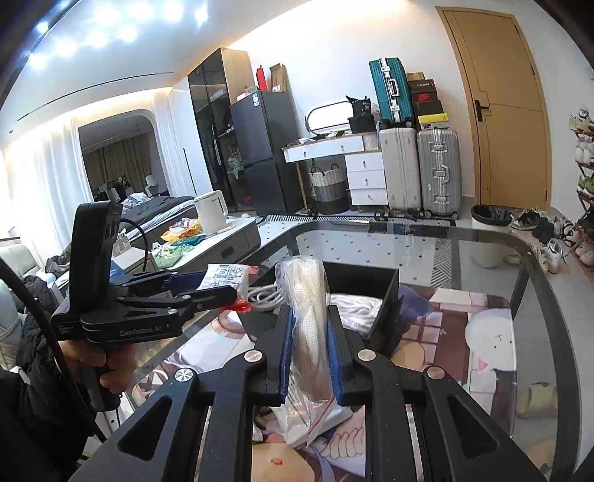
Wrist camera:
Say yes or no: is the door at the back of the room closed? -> Yes, it's closed.
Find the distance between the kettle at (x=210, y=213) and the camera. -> 115 cm.
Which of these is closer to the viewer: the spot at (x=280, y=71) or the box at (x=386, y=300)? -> The box at (x=386, y=300).
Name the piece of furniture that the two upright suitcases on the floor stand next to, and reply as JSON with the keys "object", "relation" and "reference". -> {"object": "two suitcases", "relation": "next to", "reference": "white dressing table with drawers"}
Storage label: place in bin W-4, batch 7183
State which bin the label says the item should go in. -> The item should go in bin W-4.
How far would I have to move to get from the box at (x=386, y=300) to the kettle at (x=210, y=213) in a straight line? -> 115 cm.
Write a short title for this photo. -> Gripper holding a plastic-wrapped item
